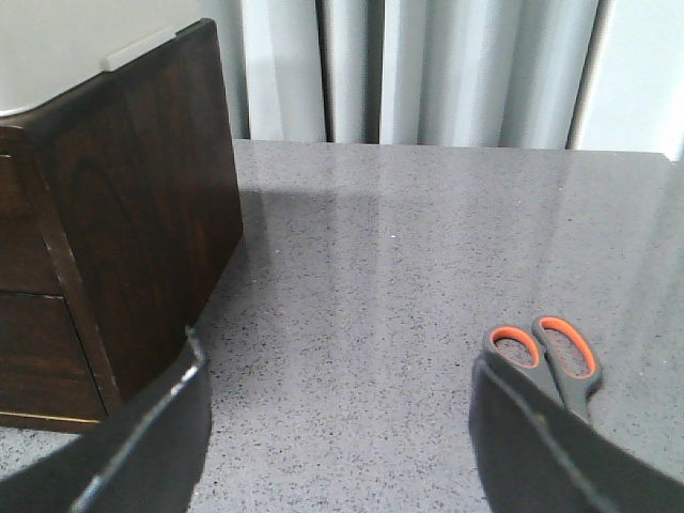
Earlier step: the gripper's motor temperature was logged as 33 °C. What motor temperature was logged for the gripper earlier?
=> The gripper's motor temperature was logged as 33 °C.
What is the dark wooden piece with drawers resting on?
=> It is resting on a grey speckled surface.
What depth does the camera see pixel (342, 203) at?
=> The estimated depth of pixel (342, 203) from the camera is 59.5 centimetres.
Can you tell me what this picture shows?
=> A gripper's dark, blurry fingers reach over a grey speckled surface holding a pair of scissors and a dark wooden drawer unit with something white on top.
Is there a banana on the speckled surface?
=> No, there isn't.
